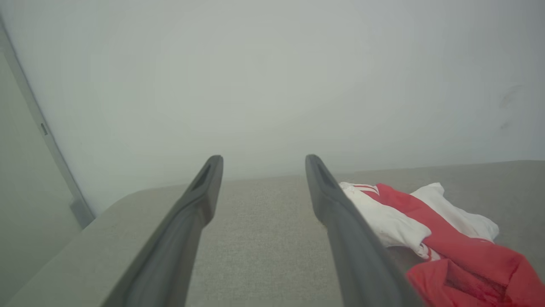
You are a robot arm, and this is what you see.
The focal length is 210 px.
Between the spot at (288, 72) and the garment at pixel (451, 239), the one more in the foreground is the garment at pixel (451, 239).
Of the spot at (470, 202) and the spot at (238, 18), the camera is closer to the spot at (470, 202).
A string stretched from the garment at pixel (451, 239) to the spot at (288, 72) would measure 49.8 centimeters.
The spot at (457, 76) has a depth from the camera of 57.1 centimeters.
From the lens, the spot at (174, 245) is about 6.2 centimeters away.
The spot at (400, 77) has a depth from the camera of 57.6 centimeters.
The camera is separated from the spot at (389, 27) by 53.3 centimeters.
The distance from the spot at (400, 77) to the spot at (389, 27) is 13.6 centimeters.
